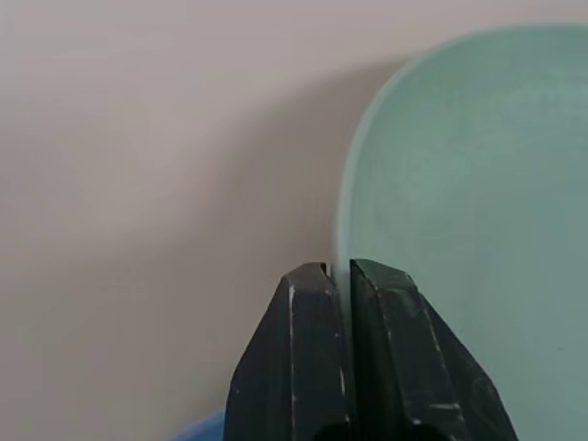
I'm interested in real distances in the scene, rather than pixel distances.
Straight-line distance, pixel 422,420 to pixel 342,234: 4.8 centimeters.
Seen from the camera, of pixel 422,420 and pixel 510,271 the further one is pixel 510,271.
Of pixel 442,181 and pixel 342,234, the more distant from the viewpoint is pixel 442,181.
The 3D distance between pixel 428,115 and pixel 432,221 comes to 2.7 centimeters.
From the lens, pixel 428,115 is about 13.8 centimeters away.
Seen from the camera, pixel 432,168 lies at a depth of 13.8 centimeters.
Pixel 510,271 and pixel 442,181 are 2.7 centimeters apart.
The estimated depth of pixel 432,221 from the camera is 13.3 centimeters.
